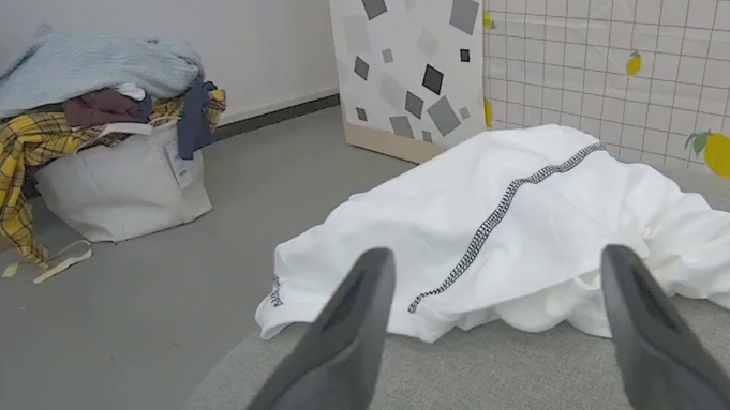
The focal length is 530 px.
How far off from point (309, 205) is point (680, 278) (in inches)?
45.47

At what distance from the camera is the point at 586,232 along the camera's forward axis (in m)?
0.297

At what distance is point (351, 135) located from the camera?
1.714 m

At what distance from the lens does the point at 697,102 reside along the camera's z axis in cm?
91.6

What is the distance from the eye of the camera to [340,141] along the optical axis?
70.58 inches

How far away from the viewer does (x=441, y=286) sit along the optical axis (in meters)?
0.337

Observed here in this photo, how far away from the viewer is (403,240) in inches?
13.87

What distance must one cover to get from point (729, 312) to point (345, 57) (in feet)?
4.598

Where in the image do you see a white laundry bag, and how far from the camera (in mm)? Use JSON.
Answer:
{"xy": [117, 182], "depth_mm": 1254}

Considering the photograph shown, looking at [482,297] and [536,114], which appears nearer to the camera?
[482,297]

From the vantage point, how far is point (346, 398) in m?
0.083

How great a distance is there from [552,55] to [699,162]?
0.389m

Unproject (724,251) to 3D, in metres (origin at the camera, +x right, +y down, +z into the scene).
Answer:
(0.222, 0.028, 0.291)

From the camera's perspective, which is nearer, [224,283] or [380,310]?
[380,310]

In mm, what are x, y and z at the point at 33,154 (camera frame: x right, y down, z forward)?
(-624, -95, 1140)

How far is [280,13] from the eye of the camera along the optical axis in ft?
6.210

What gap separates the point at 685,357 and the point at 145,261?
1.277 meters

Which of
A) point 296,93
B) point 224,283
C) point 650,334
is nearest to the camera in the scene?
point 650,334
